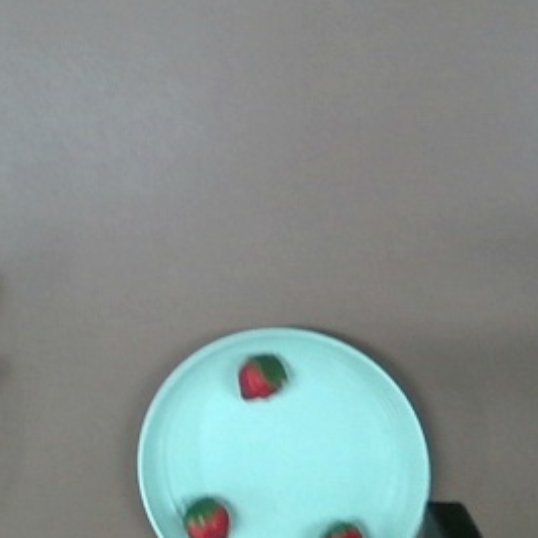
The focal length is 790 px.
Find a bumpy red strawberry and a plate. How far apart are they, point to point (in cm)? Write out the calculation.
Bumpy red strawberry: at (207, 522), depth ≈ 54.7 cm
Plate: at (320, 454), depth ≈ 55.2 cm
Difference across the image ≈ 9.2 cm
Depth difference = 55.2 - 54.7 = 0.5 cm
Total distance = sqrt(difference across the image^2 + depth difference^2) = sqrt(9.2^2 + 0.5^2) = 9.2 cm
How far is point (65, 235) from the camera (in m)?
0.56
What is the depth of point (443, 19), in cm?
51.8
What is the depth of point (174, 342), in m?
0.56
